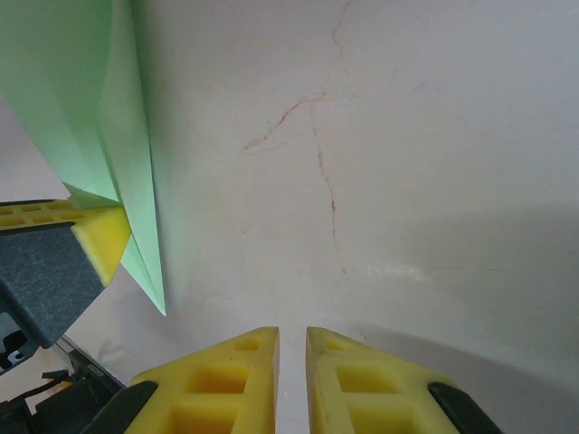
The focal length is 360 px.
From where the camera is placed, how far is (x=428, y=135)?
0.09 meters

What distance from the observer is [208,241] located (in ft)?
0.58

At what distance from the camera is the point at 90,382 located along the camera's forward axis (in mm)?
422

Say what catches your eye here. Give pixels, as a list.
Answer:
- plane (81, 109)

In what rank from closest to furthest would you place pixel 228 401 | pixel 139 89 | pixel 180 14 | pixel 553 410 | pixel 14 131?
pixel 228 401, pixel 553 410, pixel 180 14, pixel 139 89, pixel 14 131

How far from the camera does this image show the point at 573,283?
79mm

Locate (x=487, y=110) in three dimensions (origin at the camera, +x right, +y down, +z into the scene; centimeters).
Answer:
(4.5, -2.4, 8.0)

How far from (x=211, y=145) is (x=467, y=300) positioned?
113 millimetres

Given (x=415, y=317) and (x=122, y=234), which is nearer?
(x=415, y=317)

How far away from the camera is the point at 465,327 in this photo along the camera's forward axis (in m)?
0.10

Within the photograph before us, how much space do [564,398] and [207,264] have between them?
14.7cm

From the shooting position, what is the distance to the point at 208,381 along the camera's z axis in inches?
2.87

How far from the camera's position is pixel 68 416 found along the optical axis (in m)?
0.39

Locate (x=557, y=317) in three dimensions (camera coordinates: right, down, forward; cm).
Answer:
(6.3, 2.4, 8.3)

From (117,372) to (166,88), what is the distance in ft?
1.12

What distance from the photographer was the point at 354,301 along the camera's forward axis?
0.12 m

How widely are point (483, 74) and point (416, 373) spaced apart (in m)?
0.07

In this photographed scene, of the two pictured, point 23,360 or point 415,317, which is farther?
point 23,360
